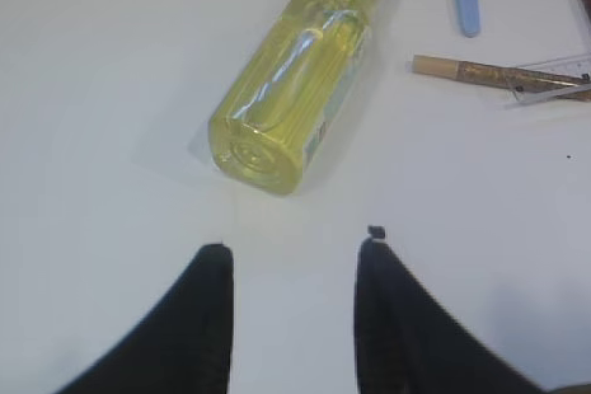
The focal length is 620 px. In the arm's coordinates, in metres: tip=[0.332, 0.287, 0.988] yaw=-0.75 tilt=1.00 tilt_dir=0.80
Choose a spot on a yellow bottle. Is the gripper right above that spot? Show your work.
Yellow bottle: at (295, 85)
Spot straight below the gripper: below the picture
Offset right in the picture ≈ 0.010 m
Offset up in the picture ≈ 0.196 m
Picture right, in the arm's axes = (cos(yaw), sin(yaw)) = (cos(-0.75), sin(-0.75)) = (0.732, -0.682)
Picture up, in the arm's axes = (-sin(yaw), cos(yaw)) = (0.682, 0.732)
Move = offset right × picture right + offset up × picture up = 0.010 × (0.732, -0.682) + 0.196 × (0.682, 0.732) = (0.141, 0.137) m
Target = tip + move = (0.332, 0.287) + (0.141, 0.137) = (0.473, 0.424) m
Length of the move = √(0.141² + 0.137²) = 0.197 m
Lined up (within 0.02 m)? 0.197 ≥ 0.02, so no
